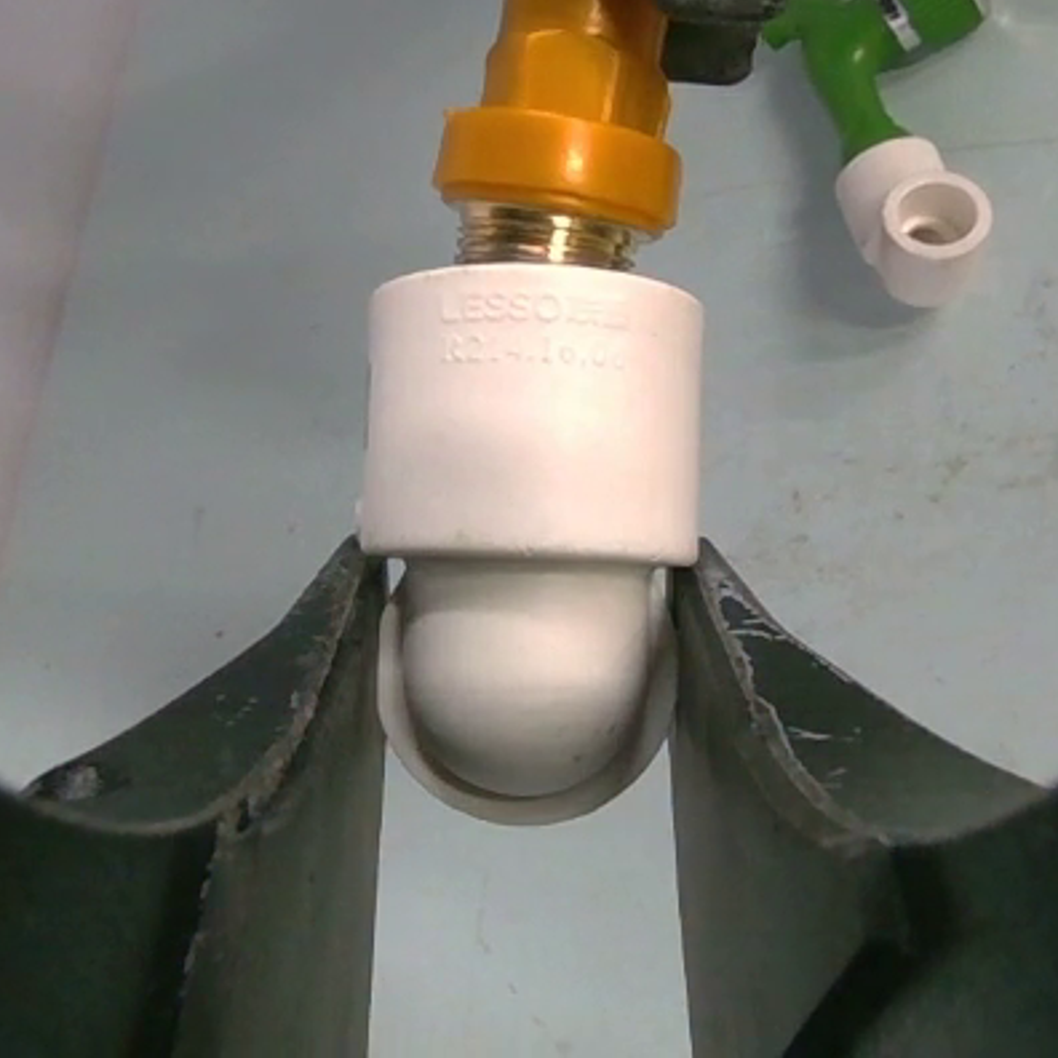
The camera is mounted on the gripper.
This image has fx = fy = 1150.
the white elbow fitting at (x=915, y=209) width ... 41 mm
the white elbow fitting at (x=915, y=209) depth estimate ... 374 mm
